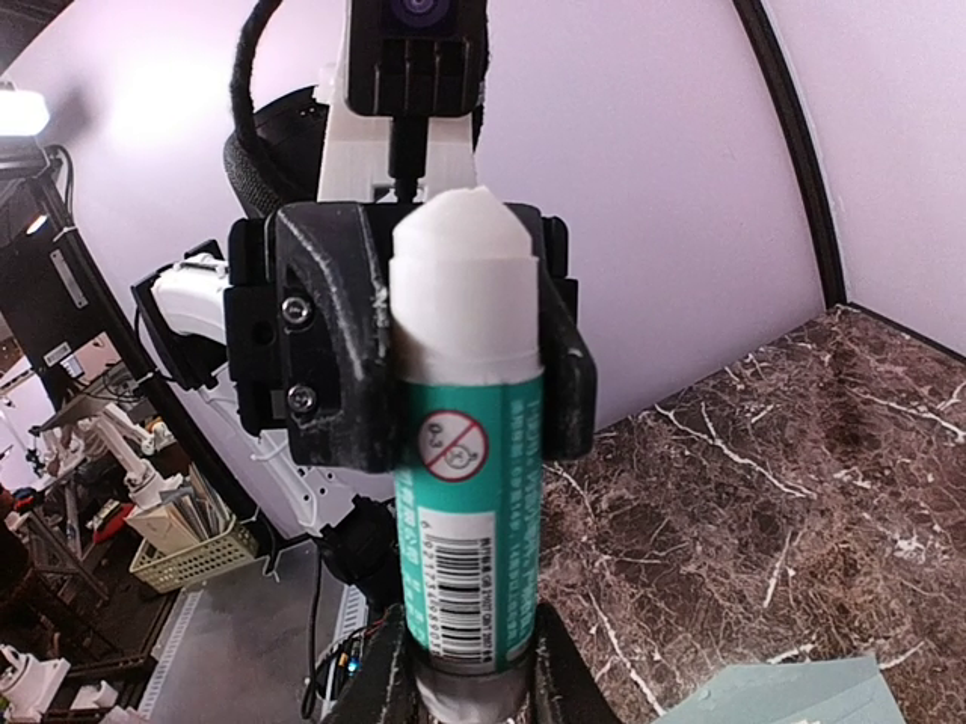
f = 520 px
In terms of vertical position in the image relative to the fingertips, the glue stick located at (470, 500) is further up.
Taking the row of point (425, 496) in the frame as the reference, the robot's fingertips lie below it.
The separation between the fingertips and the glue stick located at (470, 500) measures 4 centimetres.
